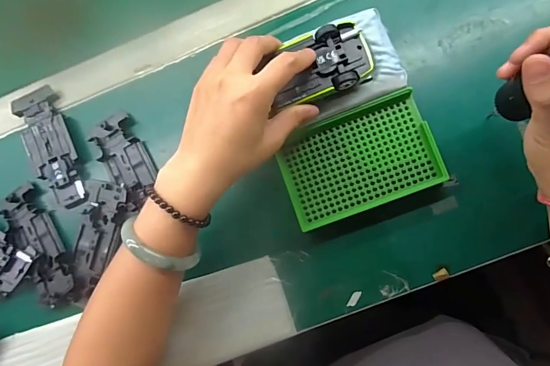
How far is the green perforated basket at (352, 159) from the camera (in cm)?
33.6
